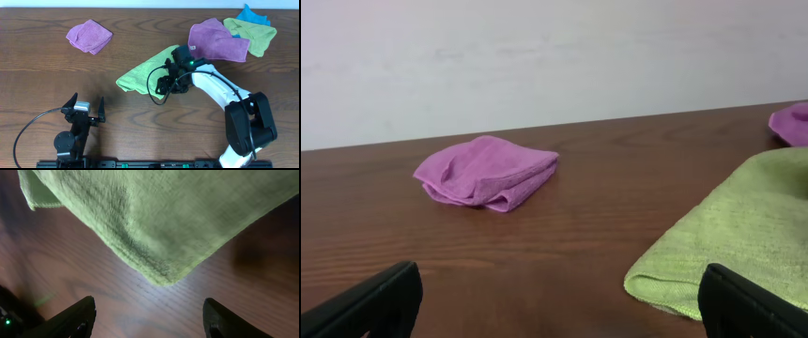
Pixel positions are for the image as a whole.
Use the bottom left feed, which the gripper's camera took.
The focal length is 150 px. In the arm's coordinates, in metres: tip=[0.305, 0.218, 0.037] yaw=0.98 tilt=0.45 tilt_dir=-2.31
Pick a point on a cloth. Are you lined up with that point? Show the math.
Cloth: pixel (154, 216)
Spot straight below the gripper: (169, 278)
Offset right in the image ~ -0.013 m
Offset up in the image ~ 0.052 m
Image right, in the arm's axes = (cos(yaw), sin(yaw)) = (cos(0.98), sin(0.98)) = (0.557, 0.830)
Image up, in the arm's axes = (-sin(yaw), cos(yaw)) = (-0.830, 0.557)
Move = offset right * image right + offset up * image up = -0.013 * (0.557, 0.830) + 0.052 * (-0.830, 0.557) = (-0.050, 0.018) m
New position = tip + move = (0.305, 0.218) + (-0.050, 0.018) = (0.255, 0.236) m
Distance to move = sqrt((-0.050)**2 + 0.018**2) = 0.053 m
Lined up (within 0.02 m)? 0.053 >= 0.02, so no
